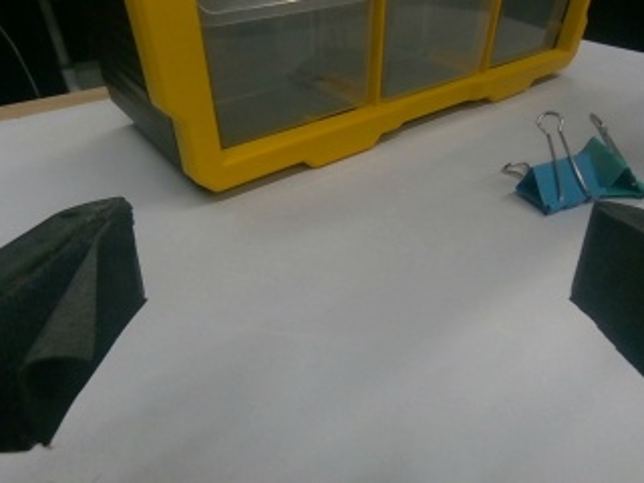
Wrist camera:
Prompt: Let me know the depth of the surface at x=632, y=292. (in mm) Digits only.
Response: 73

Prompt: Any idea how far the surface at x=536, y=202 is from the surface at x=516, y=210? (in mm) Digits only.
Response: 13

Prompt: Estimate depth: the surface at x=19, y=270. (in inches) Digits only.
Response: 2.4

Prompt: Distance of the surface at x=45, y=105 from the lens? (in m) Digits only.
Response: 0.381

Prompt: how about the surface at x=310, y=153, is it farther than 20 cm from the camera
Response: Yes

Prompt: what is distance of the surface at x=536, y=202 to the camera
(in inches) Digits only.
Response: 9.8

